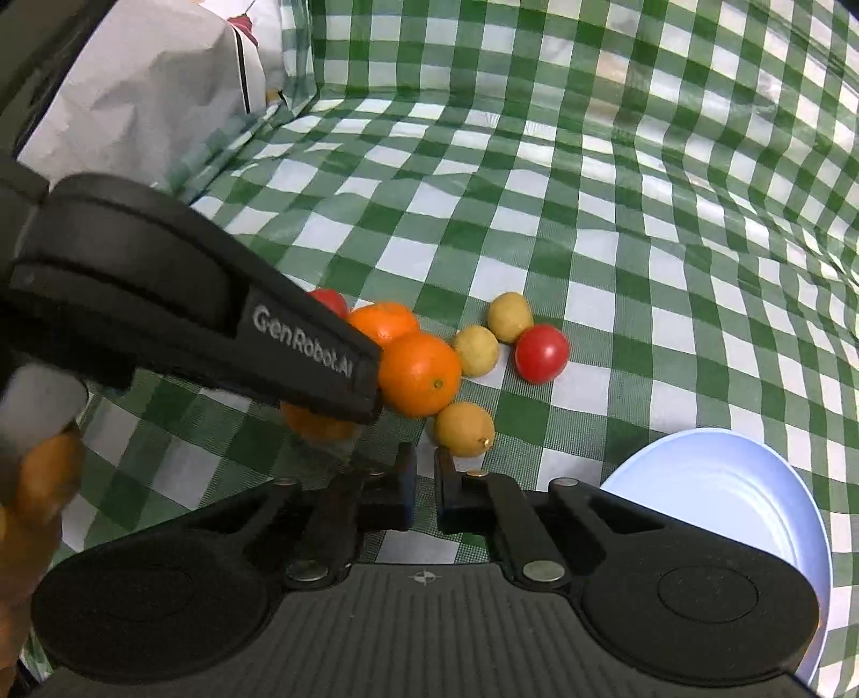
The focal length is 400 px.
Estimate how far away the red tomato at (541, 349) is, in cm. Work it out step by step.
Physical span ≈ 3.1 cm
Edges: (541, 325), (541, 383)
Span in the image = 383 - 325 = 58 px
Depth = focal length · physical span / span in the image = 400 · 3.1 / 58 = 21.4 cm
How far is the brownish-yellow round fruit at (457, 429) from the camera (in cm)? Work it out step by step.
Physical span ≈ 2.7 cm
Edges: (434, 429), (494, 429)
Span in the image = 494 - 434 = 60 px
Depth = focal length · physical span / span in the image = 400 · 2.7 / 60 = 18.0 cm
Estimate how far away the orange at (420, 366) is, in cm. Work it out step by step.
Physical span ≈ 3.6 cm
Edges: (411, 417), (427, 334)
Span in the image = √((427 - 411)² + (417 - 334)²) = 85 px
Depth = focal length · physical span / span in the image = 400 · 3.6 / 85 = 16.9 cm
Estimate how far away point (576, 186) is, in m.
0.30
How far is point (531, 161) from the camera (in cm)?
31.9
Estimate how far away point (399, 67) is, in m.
0.36
